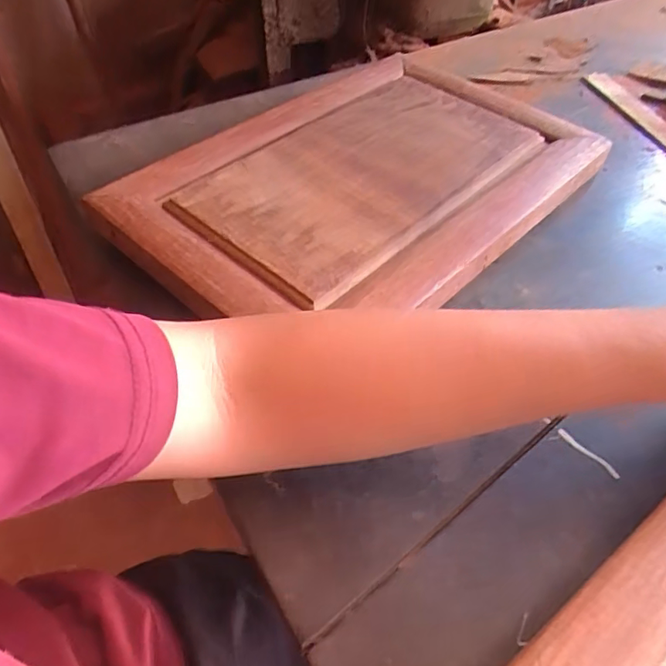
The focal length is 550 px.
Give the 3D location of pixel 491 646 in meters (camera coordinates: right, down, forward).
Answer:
(0.070, 0.139, 0.242)

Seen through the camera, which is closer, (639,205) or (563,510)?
(563,510)

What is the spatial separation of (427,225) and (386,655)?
0.273m

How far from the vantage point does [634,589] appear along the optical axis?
228 mm

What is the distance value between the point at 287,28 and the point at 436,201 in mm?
590

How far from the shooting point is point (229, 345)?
24.0cm

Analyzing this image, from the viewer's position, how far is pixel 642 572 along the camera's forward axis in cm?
23.2

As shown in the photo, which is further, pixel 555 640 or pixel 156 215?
pixel 156 215

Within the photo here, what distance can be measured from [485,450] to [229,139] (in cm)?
32.6

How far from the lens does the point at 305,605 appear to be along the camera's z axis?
0.826 feet

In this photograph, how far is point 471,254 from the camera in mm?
380

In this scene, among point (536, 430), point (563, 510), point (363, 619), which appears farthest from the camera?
point (536, 430)

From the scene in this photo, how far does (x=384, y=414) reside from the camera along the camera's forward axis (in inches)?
9.52

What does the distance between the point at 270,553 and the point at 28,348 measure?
0.492 ft

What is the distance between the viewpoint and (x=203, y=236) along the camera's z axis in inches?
14.83

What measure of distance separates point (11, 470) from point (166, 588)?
287 millimetres

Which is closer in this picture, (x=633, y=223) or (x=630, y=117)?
(x=633, y=223)

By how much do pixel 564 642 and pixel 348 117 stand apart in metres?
0.420

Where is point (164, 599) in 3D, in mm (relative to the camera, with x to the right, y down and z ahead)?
(-127, 202, 413)

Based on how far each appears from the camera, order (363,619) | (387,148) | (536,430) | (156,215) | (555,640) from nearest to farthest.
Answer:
(555,640) → (363,619) → (536,430) → (156,215) → (387,148)

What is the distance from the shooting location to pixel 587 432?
311 millimetres

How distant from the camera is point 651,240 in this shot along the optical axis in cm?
44.1

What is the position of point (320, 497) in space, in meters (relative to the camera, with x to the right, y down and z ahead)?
(-0.007, 0.087, 0.290)
